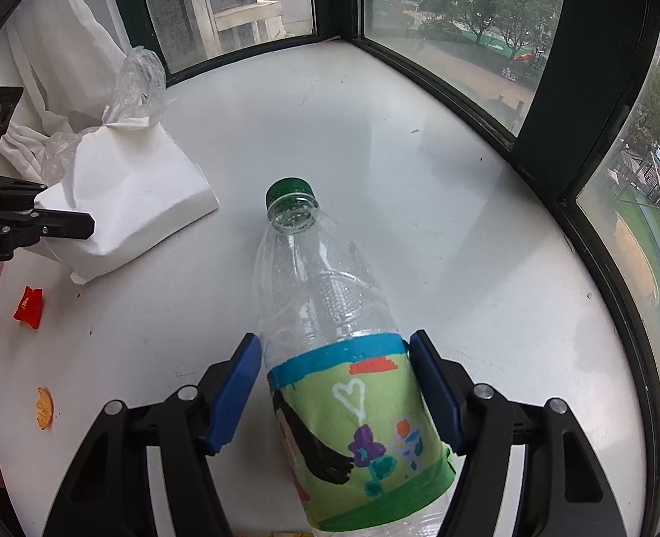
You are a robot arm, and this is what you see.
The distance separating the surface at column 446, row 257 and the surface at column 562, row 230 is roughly 136 millimetres.
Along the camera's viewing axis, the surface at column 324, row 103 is 287 millimetres out.
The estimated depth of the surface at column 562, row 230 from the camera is 185 millimetres.
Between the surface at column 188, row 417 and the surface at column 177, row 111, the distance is 429 millimetres.
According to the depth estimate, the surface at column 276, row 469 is 124 millimetres from the camera.
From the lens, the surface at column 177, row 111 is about 324 millimetres away.
